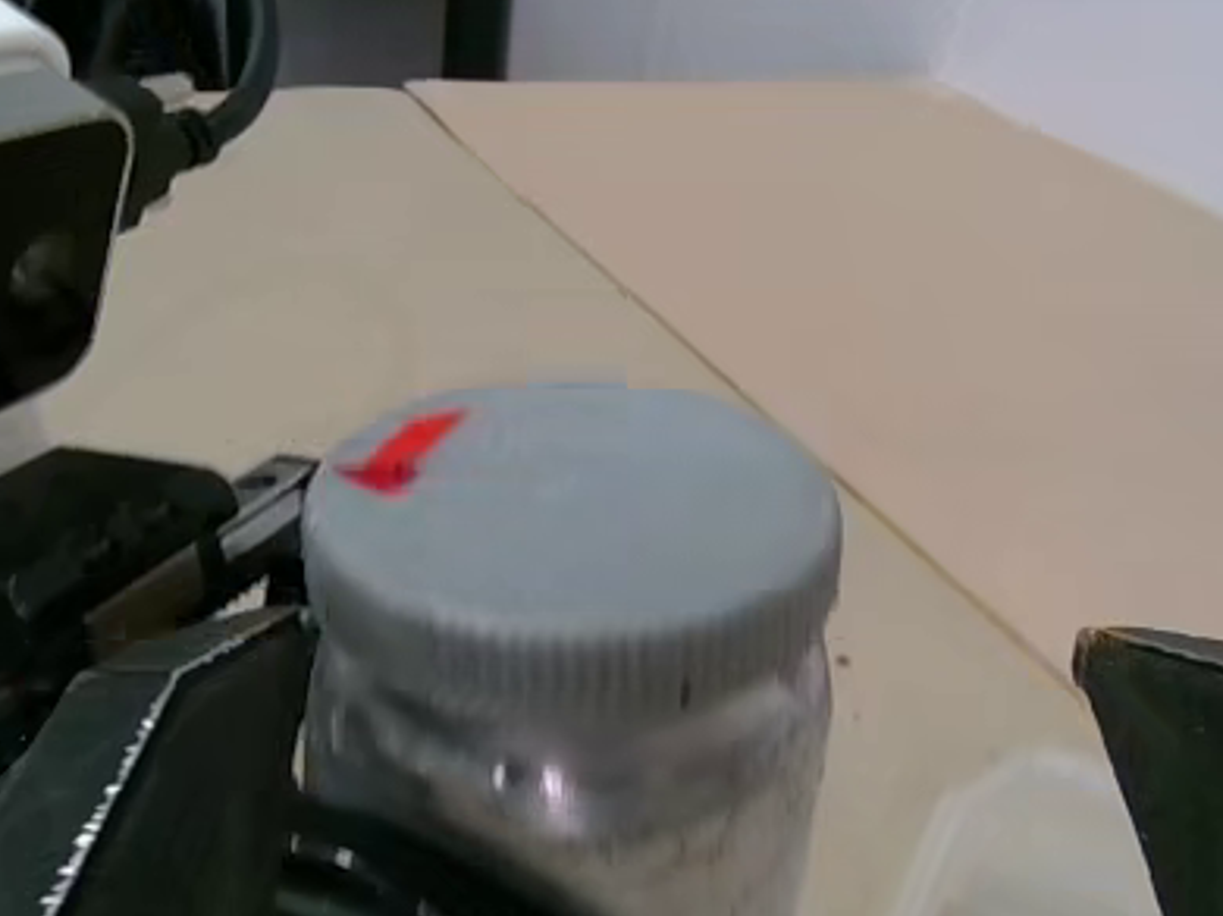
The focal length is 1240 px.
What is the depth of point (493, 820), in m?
0.105
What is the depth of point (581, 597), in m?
0.100
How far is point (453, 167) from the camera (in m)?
0.615
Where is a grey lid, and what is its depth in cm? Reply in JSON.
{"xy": [597, 553], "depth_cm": 10.5}
